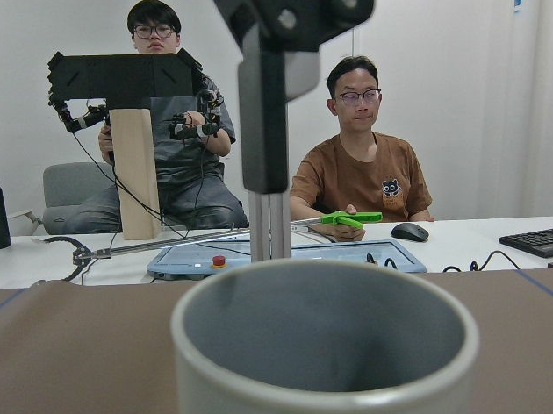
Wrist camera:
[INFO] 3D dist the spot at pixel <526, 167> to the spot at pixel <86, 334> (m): 2.51
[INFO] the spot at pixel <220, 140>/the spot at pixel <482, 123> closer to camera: spot at pixel <220, 140>
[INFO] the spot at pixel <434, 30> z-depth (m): 2.41
